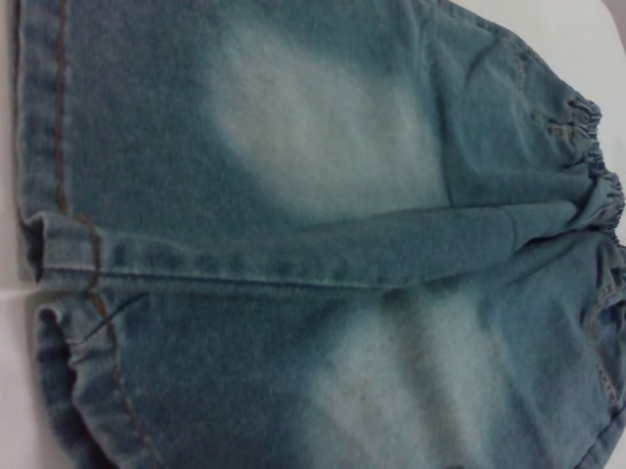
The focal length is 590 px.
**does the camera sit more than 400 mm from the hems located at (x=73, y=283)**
No.

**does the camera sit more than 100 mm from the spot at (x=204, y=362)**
Yes.

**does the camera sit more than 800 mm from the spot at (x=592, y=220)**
No.

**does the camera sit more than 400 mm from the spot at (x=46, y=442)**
No.

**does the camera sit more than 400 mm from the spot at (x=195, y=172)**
No.

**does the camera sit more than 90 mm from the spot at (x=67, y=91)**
Yes.

